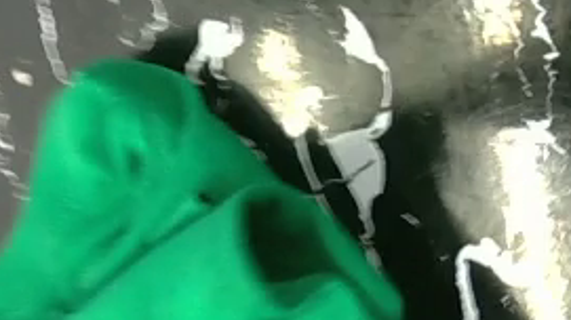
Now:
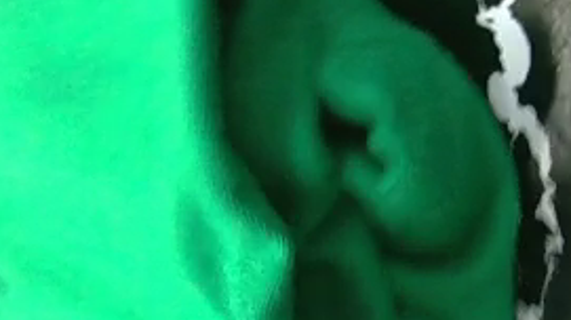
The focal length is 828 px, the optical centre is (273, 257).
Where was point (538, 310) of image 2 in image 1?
[546, 120]
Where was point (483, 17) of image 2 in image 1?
out of view
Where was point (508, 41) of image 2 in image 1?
out of view
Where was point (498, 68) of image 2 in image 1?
out of view
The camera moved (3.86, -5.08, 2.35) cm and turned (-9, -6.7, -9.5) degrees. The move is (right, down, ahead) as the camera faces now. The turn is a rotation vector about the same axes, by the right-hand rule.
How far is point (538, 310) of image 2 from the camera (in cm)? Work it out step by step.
In image 1: (546, 120)
Lens distortion: small
With the camera's turn undone = (546, 120) rotated by (9, 6.7, 9.5) degrees = (703, 32)
Disparity in y = 32 − 310 = -278 px
Pixels from centre = 32 − 257 = -225 px
Depth = (focal length × move down − pixels from centre × move ahead) / disparity = (828 × (-5.08) − (-225) × 2.35) / (-278) = (-4206.24 − (-528.75)) / (-278) = -3677.49 / (-278) = 13.2 cm
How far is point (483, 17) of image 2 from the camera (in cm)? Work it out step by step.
In image 1: out of view, so can't triangulate
Depth ≈ 11.7 cm
